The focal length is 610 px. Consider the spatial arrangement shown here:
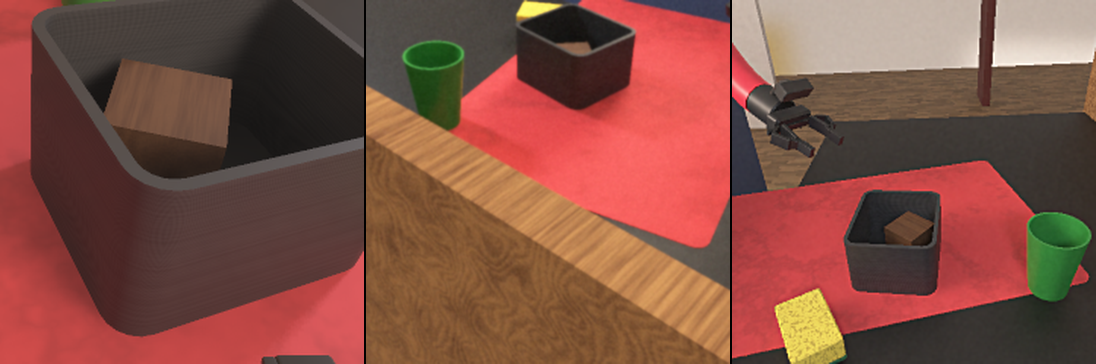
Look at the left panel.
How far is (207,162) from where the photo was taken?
277 mm

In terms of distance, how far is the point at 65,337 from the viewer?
0.25m

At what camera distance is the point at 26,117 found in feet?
1.17

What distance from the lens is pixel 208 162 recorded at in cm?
27.7

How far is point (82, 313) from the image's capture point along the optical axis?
26.2 centimetres
